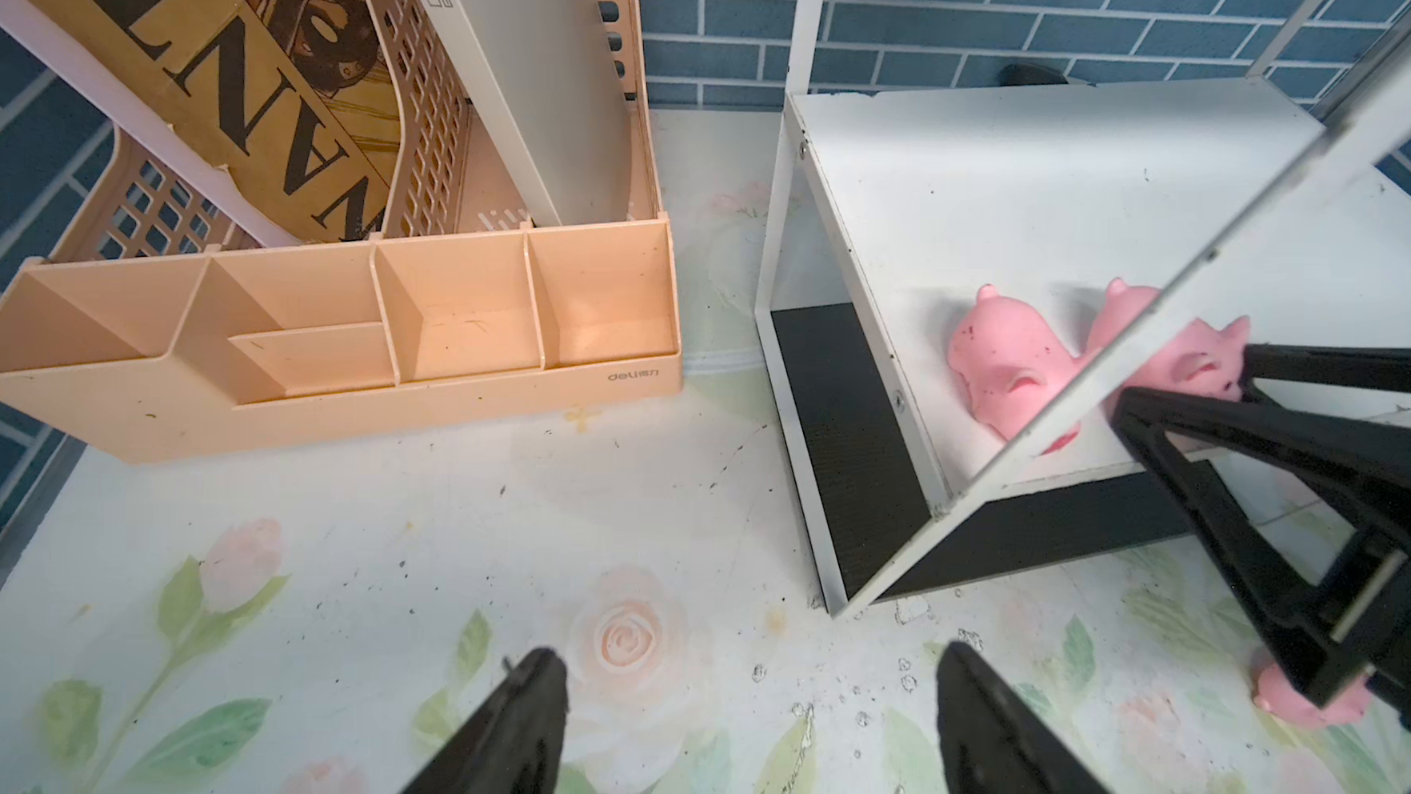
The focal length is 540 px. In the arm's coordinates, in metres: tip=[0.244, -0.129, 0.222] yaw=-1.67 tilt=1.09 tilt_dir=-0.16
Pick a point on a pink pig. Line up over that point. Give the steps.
Pink pig: pixel (1014, 365)
Where the gripper would land: (699, 720)
Offset right in the picture ≈ 0.079 m
Offset up in the picture ≈ 0.073 m
Picture right, in the arm's axes = (cos(yaw), sin(yaw)) = (cos(-1.67), sin(-1.67)) = (-0.099, -0.995)
Picture up, in the arm's axes = (-sin(yaw), cos(yaw)) = (0.995, -0.099)
Move = offset right × picture right + offset up × picture up = 0.079 × (-0.099, -0.995) + 0.073 × (0.995, -0.099) = (0.065, -0.086) m
New position = tip + move = (0.244, -0.129) + (0.065, -0.086) = (0.309, -0.215) m
Distance to move = √(0.065² + (-0.086)²) = 0.108 m
Lined up before moving (within 0.02 m)? 0.108 ≥ 0.02, so no
